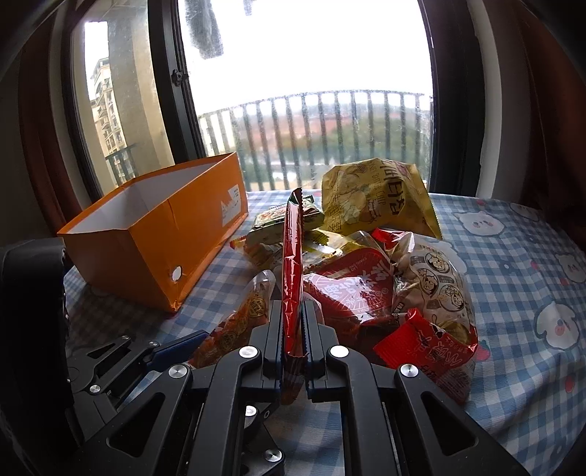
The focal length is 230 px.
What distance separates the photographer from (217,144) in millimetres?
641

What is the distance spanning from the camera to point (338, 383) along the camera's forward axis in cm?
6.7

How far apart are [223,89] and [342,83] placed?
34.0 cm

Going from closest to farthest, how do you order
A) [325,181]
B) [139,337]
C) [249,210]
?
[139,337] → [325,181] → [249,210]

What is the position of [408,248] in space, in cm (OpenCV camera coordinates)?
(9.0, -0.2, 15.9)

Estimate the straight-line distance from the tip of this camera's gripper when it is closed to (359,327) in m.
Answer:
0.048

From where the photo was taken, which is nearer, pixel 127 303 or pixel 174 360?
pixel 174 360

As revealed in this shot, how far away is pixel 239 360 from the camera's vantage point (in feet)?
0.239

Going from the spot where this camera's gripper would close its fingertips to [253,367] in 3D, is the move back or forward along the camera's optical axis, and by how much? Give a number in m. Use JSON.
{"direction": "back", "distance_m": 0.056}

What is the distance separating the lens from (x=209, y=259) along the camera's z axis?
28.7 centimetres

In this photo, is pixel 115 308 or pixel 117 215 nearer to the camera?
pixel 115 308

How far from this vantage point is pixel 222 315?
21.7 centimetres

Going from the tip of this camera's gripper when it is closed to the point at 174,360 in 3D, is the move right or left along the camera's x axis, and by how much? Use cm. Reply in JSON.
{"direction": "left", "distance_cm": 8.3}

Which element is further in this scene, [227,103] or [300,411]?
[227,103]

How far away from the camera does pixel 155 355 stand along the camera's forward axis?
115 mm

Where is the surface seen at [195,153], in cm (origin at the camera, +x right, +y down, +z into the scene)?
(-30.9, -31.0, 62.7)

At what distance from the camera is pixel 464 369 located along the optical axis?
0.093 metres

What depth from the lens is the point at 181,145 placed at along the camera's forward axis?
579mm

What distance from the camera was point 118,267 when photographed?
19.7 cm

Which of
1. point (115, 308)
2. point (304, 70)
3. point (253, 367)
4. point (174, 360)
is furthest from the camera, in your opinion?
point (304, 70)

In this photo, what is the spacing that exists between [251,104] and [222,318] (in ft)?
1.921

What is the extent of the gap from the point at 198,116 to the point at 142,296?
0.617 metres

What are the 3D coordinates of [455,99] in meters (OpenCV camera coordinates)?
(0.391, -0.363, 0.340)

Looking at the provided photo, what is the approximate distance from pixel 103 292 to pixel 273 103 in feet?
1.969

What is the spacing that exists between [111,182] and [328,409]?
1.501 metres

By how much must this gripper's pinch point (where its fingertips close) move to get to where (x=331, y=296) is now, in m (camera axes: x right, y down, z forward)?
(0.027, -0.003, 0.031)

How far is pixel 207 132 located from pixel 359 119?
18.41 inches
